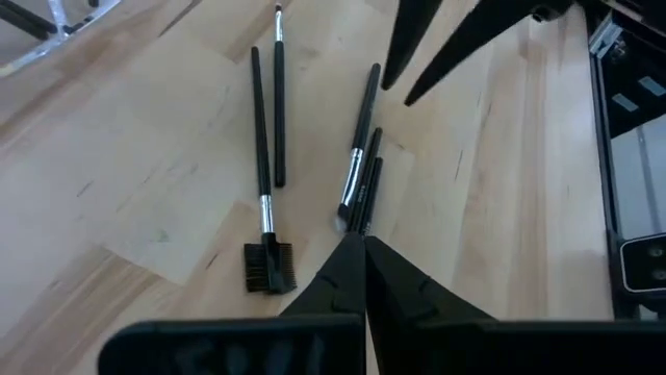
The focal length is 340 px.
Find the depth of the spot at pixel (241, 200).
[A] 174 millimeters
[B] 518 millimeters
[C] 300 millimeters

A

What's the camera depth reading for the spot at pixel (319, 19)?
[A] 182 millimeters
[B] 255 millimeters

B

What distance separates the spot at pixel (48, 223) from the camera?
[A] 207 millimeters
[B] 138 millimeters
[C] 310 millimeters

B

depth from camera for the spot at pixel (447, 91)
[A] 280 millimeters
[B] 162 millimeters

A

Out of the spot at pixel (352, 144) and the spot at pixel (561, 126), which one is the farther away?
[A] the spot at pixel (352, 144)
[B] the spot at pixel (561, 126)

B

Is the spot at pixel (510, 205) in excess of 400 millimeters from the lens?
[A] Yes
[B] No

B

